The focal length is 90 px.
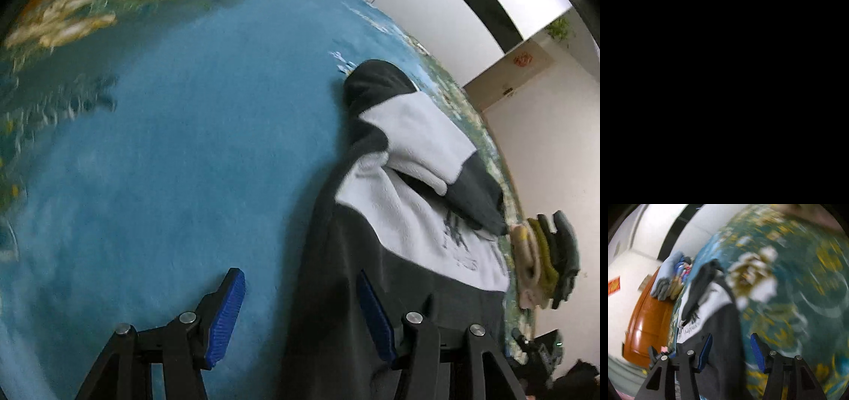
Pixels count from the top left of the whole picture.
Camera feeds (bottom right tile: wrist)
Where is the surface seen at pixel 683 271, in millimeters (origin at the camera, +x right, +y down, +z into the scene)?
(-659, -541, 1103)

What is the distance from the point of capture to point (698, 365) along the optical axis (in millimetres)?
62

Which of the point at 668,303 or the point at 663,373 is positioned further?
the point at 668,303

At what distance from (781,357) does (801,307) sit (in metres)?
0.062

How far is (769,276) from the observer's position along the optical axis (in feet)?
0.439

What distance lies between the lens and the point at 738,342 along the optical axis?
5.40 inches

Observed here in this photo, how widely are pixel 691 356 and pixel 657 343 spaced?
1.184 m

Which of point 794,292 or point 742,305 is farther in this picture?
point 742,305

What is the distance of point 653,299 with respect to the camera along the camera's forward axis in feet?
3.279

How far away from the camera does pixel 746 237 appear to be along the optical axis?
0.240 metres

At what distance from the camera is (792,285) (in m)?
0.098

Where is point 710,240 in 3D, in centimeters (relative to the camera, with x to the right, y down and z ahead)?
(-25.4, -90.1, 93.7)

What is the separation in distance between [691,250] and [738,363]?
2016mm

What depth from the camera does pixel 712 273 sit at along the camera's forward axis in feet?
0.825

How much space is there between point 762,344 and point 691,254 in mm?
2049

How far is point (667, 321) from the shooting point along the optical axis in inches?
41.14
